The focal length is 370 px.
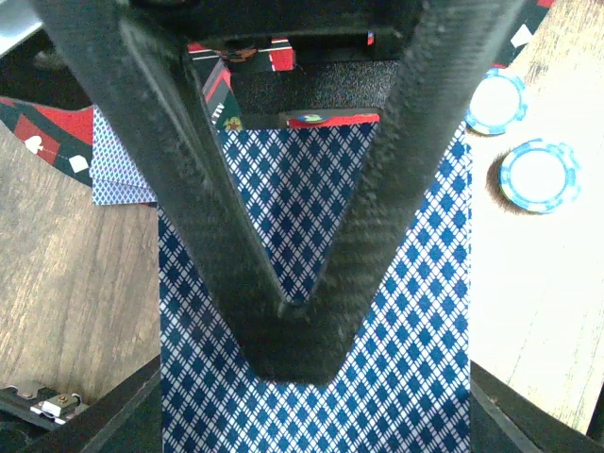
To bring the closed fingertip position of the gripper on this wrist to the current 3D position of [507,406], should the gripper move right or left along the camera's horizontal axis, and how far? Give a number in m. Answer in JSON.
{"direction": "right", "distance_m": 0.033}

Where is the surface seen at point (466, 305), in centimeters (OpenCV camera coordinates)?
(2.9, 1.3, 6.6)

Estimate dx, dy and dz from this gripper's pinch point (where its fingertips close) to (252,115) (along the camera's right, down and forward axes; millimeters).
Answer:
(-19, -73, 30)

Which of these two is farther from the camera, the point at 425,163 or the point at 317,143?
the point at 317,143

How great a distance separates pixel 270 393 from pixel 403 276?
34 millimetres

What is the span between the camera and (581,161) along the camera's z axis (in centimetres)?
21.2

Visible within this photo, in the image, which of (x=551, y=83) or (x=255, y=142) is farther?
(x=551, y=83)

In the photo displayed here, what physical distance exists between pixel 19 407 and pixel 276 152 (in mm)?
260

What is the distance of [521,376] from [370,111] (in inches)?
7.21

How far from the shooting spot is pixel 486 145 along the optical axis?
0.22 metres

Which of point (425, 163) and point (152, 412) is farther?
point (152, 412)

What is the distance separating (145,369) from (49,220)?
25.1 cm

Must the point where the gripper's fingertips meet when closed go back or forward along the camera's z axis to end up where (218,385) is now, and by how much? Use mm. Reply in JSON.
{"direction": "back", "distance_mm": 25}

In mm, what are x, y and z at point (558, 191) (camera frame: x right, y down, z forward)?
(141, -22, 205)

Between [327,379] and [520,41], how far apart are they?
9.66 inches

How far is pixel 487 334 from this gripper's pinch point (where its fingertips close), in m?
0.16

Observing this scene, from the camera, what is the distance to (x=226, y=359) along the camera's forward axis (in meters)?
0.07

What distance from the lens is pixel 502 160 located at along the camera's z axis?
220 millimetres

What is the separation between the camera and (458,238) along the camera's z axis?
0.215 feet

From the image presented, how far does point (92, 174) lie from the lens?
0.849 ft

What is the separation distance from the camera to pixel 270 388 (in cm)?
7.2

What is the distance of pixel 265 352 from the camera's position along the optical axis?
0.200 ft

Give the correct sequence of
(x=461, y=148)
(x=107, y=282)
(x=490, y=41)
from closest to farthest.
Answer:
(x=490, y=41), (x=461, y=148), (x=107, y=282)

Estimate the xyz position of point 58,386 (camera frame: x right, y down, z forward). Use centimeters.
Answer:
(-17.4, 11.1, 25.8)

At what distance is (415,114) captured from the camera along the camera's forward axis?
0.144 ft

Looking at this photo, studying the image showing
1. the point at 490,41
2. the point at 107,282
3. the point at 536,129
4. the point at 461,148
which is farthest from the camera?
the point at 107,282

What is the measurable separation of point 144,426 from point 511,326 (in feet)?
0.69
